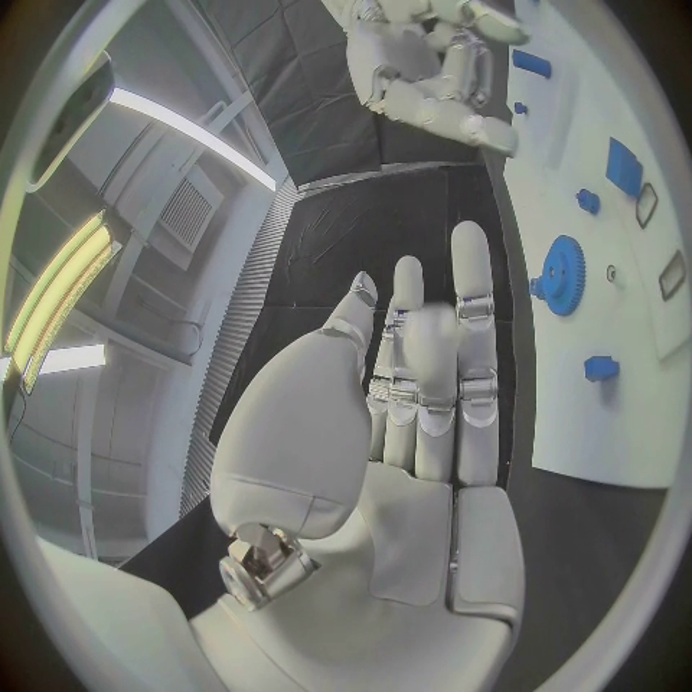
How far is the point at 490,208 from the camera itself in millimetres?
689

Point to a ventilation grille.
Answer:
[185,216]

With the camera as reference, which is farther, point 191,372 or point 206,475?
point 191,372

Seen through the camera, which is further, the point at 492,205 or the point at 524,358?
the point at 492,205

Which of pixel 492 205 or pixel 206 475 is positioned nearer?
pixel 492 205

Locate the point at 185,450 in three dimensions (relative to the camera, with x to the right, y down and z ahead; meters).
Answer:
(-1.371, 0.684, 1.194)

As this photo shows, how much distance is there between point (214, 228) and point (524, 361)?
2.667m

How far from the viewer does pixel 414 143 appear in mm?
873

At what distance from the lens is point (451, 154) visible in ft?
2.780

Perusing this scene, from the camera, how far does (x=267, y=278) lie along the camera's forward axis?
123.6 centimetres

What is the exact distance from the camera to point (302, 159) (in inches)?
42.46

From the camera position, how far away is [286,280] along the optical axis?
3.586ft

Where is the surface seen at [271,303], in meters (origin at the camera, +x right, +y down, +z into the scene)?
(-0.464, -0.213, 1.092)

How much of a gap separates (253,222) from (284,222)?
0.581 metres

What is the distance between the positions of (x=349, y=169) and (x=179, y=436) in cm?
218.7

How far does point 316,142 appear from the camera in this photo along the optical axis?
0.962m

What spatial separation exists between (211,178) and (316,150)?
159.0cm

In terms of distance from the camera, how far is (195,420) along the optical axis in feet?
4.004
